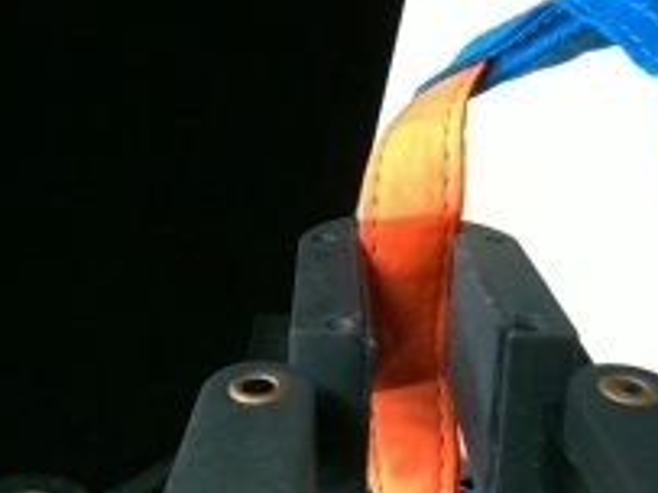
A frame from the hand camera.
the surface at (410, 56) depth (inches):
25.0
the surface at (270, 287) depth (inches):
55.6
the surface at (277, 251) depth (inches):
54.9
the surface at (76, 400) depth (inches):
51.1
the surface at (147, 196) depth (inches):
48.9
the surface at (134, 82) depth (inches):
46.0
